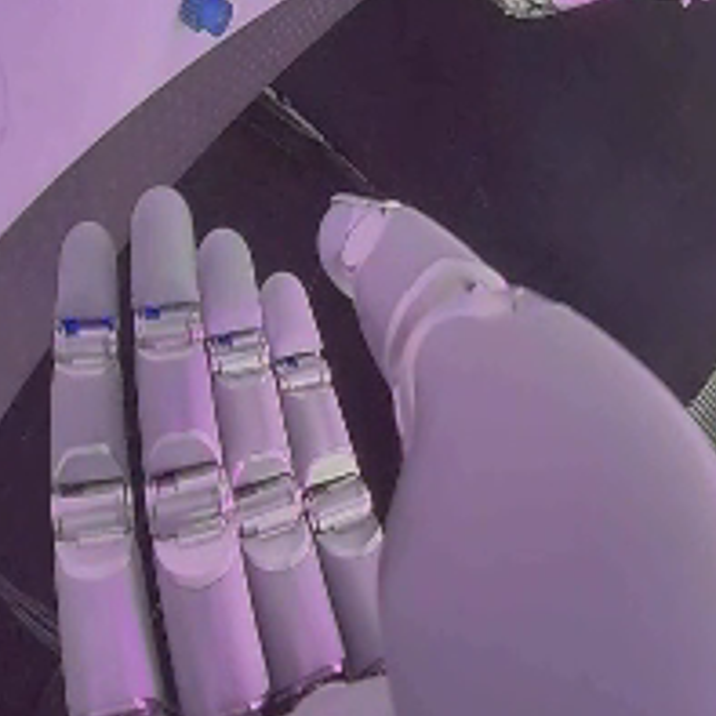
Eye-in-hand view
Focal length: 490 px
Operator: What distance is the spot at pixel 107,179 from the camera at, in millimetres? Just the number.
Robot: 243
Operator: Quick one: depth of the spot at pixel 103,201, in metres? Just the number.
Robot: 0.251
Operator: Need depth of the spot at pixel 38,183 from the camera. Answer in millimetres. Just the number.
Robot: 179
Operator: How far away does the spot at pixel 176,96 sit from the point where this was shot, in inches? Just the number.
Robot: 10.3
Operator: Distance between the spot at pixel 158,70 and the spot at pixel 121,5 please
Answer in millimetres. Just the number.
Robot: 55
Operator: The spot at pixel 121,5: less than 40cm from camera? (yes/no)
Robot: yes
